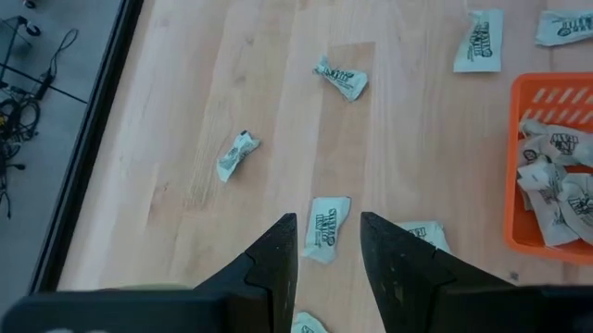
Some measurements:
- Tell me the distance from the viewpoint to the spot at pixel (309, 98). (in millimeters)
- About 306 millimeters from the camera.
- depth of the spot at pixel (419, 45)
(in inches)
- 11.0 inches from the camera.
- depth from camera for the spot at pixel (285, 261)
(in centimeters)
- Looks like 7.4 centimeters.
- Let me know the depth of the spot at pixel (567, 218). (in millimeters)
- 195 millimeters.
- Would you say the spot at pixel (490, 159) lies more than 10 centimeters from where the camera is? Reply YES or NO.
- YES
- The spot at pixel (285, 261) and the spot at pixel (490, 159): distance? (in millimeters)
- 226 millimeters or so.
